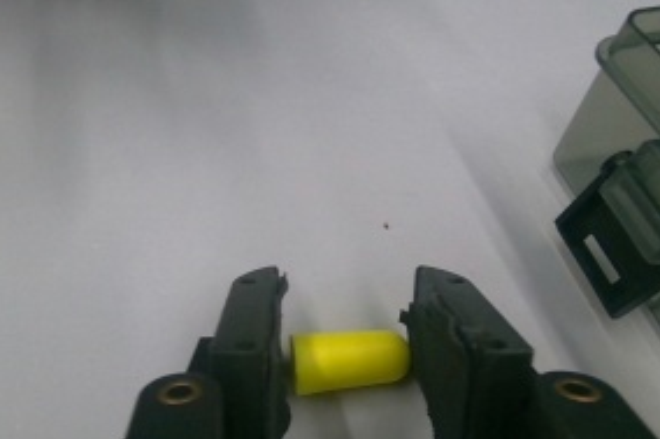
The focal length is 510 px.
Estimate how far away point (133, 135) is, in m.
0.148
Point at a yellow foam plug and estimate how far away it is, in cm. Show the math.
Location: (347, 358)
Edges: (349, 330), (353, 388)
Size in pixels = √((353 − 349)² + (388 − 330)²) = 58 px
Physical size ≈ 1.2 cm
Depth = focal length × physical size / size in pixels = 510 × 1.2 / 58 = 10.6 cm
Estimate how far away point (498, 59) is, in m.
0.167
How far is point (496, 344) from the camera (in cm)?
6.8
